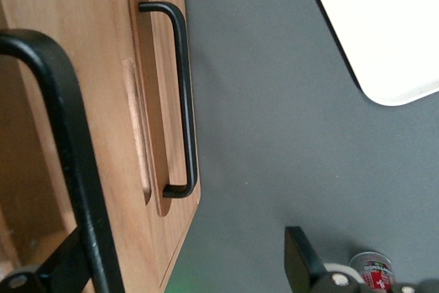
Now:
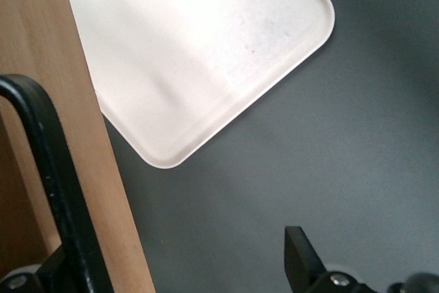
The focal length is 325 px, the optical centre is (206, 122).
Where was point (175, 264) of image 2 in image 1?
[343, 200]
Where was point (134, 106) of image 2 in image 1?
[372, 27]
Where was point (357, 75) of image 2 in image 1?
out of view
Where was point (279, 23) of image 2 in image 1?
out of view
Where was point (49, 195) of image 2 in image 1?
on the gripper
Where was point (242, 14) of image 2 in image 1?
out of view
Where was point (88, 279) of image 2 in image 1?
on the gripper
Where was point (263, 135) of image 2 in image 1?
out of view
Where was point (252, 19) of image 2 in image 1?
out of view
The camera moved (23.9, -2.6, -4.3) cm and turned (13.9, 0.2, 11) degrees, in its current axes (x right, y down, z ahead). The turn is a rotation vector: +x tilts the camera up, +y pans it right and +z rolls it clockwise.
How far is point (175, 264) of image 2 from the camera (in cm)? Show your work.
In image 1: (343, 200)
Lens distortion: small
Corrected for the turn = (343, 200) rotated by (-13.9, -0.2, -11) degrees = (374, 258)
Shift in x = 374 - 175 = 199 px
Pixels from centre = 374 - 206 = 168 px
Depth = (focal length × move right - pixels from centre × move ahead) / shift = (325 × 23.9 - 168 × (-4.3)) / 199 = (7767.5 - (-722.4)) / 199 = 8489.9 / 199 = 42.7 cm
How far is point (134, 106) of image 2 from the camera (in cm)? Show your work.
In image 1: (372, 27)
Lens distortion: small
Corrected for the turn = (372, 27) rotated by (-13.9, -0.2, -11) degrees = (350, 80)
Shift in x = 350 - 134 = 216 px
Pixels from centre = 350 - 206 = 144 px
Depth = (focal length × move right - pixels from centre × move ahead) / shift = (325 × 23.9 - 144 × (-4.3)) / 216 = (7767.5 - (-619.2)) / 216 = 8386.7 / 216 = 38.8 cm
